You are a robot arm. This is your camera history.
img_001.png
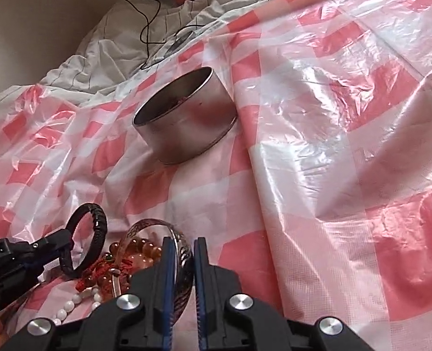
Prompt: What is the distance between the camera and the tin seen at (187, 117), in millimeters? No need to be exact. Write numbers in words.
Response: Two hundred fifty-two millimetres

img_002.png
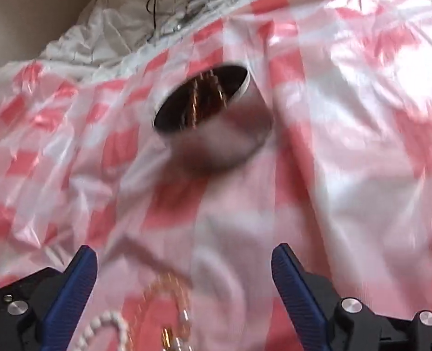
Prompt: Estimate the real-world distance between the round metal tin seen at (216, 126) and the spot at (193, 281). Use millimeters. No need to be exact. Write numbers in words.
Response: One hundred twelve millimetres

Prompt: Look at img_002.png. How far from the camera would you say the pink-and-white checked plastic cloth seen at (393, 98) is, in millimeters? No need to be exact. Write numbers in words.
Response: One hundred sixty-eight millimetres

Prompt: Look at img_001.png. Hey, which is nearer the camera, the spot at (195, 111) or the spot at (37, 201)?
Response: The spot at (195, 111)

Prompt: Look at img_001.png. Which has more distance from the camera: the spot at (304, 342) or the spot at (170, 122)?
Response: The spot at (170, 122)

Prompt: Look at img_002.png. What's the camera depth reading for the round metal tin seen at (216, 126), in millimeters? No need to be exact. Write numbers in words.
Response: Two hundred twelve millimetres

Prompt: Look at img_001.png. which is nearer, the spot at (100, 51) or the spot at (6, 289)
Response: The spot at (6, 289)

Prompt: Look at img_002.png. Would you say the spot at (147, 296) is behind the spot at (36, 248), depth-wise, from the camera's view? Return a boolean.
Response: False

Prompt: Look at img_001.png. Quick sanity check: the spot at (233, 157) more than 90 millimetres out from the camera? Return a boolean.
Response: True

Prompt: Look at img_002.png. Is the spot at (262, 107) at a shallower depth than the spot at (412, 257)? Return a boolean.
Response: False

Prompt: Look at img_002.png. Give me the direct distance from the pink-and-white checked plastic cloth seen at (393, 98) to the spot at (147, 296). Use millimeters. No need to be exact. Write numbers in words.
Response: Two hundred twenty-three millimetres

